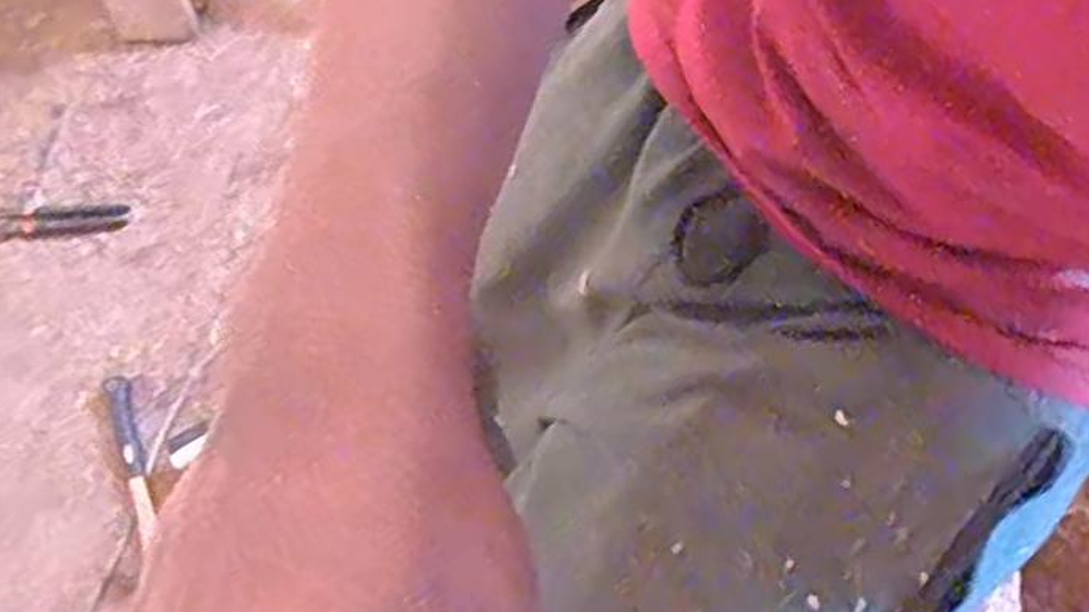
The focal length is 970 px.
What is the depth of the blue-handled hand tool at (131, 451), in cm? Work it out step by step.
Edge pixels: (113, 377), (146, 547)
Physical span across the view ≈ 21.6 cm
Apparent span = sqrt((146 - 113)^2 + (547 - 377)^2) = 173 px
Distance from the camera = focal length * physical span / apparent span = 970 * 21.6 / 173 = 121.1 cm
